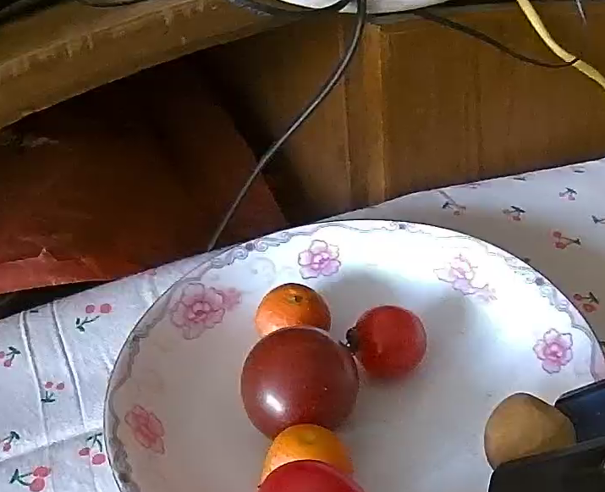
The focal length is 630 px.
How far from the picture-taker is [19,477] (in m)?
0.22

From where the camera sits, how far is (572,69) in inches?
13.65

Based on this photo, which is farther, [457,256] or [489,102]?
[489,102]

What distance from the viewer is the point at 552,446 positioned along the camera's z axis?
0.15 meters

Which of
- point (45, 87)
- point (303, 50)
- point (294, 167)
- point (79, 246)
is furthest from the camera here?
point (294, 167)

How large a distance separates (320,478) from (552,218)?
23.5 cm

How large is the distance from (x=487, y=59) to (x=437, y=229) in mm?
112

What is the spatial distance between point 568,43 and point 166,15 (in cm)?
23.3

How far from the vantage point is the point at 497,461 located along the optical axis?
15.2 centimetres

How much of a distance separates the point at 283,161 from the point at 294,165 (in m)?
0.02

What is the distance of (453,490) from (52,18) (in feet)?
0.84

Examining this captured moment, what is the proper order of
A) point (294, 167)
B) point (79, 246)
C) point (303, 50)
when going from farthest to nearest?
point (294, 167) > point (303, 50) > point (79, 246)

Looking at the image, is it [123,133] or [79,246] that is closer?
[79,246]

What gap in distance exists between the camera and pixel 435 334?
0.26 meters

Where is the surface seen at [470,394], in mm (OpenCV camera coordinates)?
(66, 56, 235)

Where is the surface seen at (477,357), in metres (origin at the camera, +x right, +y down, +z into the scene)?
(0.072, 0.044, 0.248)

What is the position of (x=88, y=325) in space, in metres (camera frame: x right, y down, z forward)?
(-0.101, 0.034, 0.283)

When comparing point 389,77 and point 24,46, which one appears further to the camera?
point 389,77

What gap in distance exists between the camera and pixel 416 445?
0.716ft

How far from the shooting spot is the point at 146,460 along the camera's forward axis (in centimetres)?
20.3

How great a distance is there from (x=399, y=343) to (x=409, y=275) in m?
0.05

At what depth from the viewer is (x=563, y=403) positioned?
0.16 metres

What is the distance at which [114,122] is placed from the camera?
391 mm
